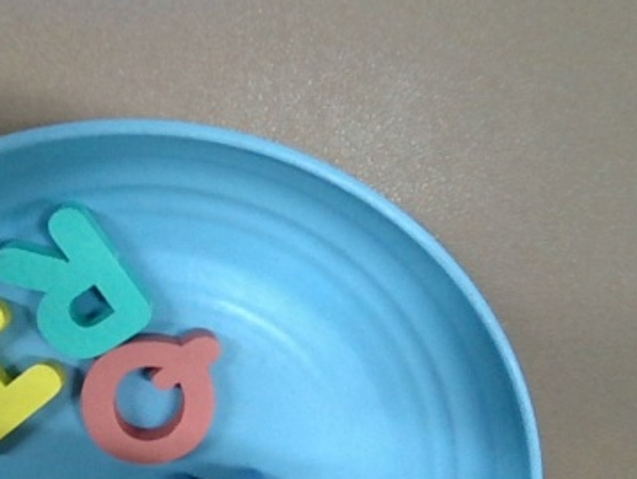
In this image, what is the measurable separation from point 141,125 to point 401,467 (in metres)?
0.111

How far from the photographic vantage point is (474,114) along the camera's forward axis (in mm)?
184

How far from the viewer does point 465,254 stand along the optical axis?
0.616ft

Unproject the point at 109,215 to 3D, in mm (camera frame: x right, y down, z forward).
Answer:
(-48, -6, 156)

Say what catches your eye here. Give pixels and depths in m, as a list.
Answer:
- blue plate (414, 341): 0.174 m

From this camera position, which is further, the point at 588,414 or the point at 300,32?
the point at 588,414

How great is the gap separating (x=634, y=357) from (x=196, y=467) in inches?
5.02

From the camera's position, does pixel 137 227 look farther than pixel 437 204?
No

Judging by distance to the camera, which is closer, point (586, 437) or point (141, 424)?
point (141, 424)

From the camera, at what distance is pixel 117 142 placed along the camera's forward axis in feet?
0.467

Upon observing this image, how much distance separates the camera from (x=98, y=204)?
15.4 cm

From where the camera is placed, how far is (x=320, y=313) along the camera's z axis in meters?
0.172

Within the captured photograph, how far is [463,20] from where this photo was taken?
18.1cm

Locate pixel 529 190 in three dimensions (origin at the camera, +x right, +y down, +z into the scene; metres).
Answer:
(0.055, -0.012, 0.190)

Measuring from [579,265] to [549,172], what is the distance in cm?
2.7

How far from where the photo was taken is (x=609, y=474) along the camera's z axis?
0.675 ft

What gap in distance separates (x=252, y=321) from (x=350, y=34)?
0.243 ft

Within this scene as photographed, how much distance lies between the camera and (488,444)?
17.6 cm
